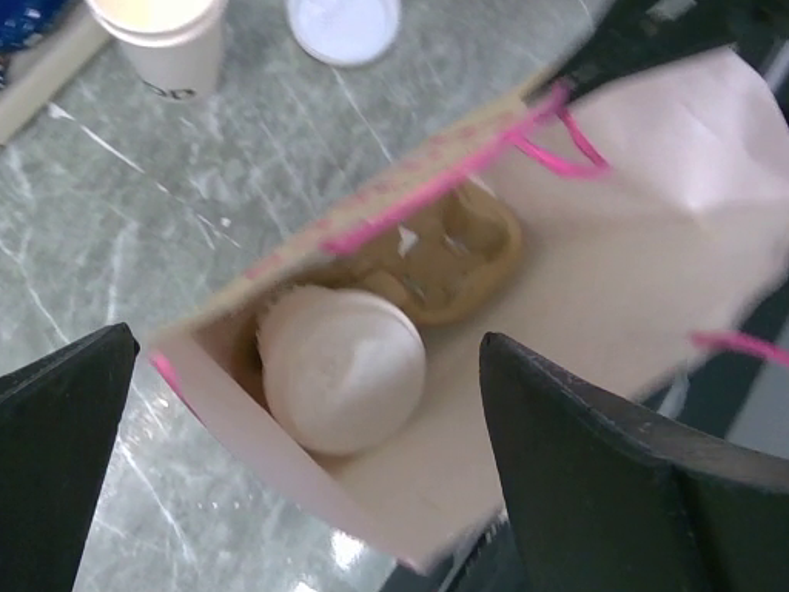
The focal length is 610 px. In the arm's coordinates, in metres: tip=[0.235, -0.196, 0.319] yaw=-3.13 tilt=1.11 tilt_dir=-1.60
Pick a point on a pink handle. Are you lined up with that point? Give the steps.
Pink handle: at (517, 136)
Spot straight below the gripper: (292, 378)
Gap right in the image ≈ 0.070 m
Gap up in the image ≈ 0.073 m
Image right, in the arm's axes = (cos(yaw), sin(yaw)) = (cos(-3.13), sin(-3.13)) = (-1.000, -0.012)
Image up, in the arm's axes = (-sin(yaw), cos(yaw)) = (0.012, -1.000)
Move = gap right × image right + gap up × image up = 0.070 × (-1.000, -0.012) + 0.073 × (0.012, -1.000) = (-0.069, -0.074) m
New position = tip + move = (0.235, -0.196) + (-0.069, -0.074) = (0.166, -0.270) m
Distance to move = √((-0.069)² + (-0.074)²) = 0.101 m
Lined up (within 0.02 m)? 0.101 ≥ 0.02, so no
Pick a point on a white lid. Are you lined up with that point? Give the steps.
White lid: at (345, 6)
Spot straight below the gripper: (292, 378)
Gap right in the image ≈ 0.038 m
Gap up in the image ≈ 0.311 m
Image right, in the arm's axes = (cos(yaw), sin(yaw)) = (cos(-3.13), sin(-3.13)) = (-1.000, -0.012)
Image up, in the arm's axes = (-sin(yaw), cos(yaw)) = (0.012, -1.000)
Move = gap right × image right + gap up × image up = 0.038 × (-1.000, -0.012) + 0.311 × (0.012, -1.000) = (-0.034, -0.311) m
New position = tip + move = (0.235, -0.196) + (-0.034, -0.311) = (0.201, -0.507) m
Distance to move = √((-0.034)² + (-0.311)²) = 0.313 m
Lined up (within 0.02 m)? 0.313 ≥ 0.02, so no
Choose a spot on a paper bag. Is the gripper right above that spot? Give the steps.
Paper bag: at (649, 248)
Spot straight below the gripper: (292, 378)
Gap right in the image ≈ 0.171 m
Gap up in the image ≈ 0.063 m
Image right, in the arm's axes = (cos(yaw), sin(yaw)) = (cos(-3.13), sin(-3.13)) = (-1.000, -0.012)
Image up, in the arm's axes = (-sin(yaw), cos(yaw)) = (0.012, -1.000)
Move = gap right × image right + gap up × image up = 0.171 × (-1.000, -0.012) + 0.063 × (0.012, -1.000) = (-0.170, -0.065) m
New position = tip + move = (0.235, -0.196) + (-0.170, -0.065) = (0.065, -0.261) m
Distance to move = √((-0.170)² + (-0.065)²) = 0.182 m
Lined up (within 0.02 m)? 0.182 ≥ 0.02, so no
